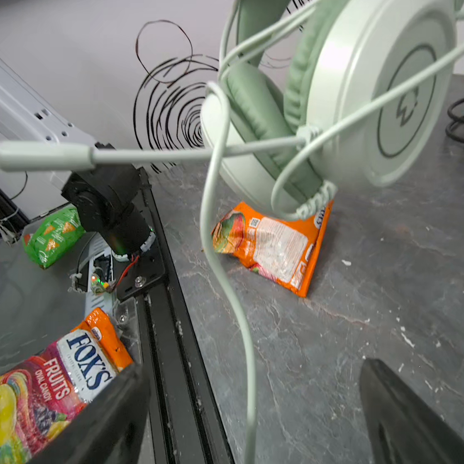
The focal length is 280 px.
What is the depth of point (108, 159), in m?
0.10
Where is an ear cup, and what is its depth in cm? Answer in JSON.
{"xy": [255, 96], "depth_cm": 15.4}
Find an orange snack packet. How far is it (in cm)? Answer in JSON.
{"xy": [275, 246], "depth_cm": 33.0}
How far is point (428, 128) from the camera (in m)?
0.16
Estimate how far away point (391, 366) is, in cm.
23.6
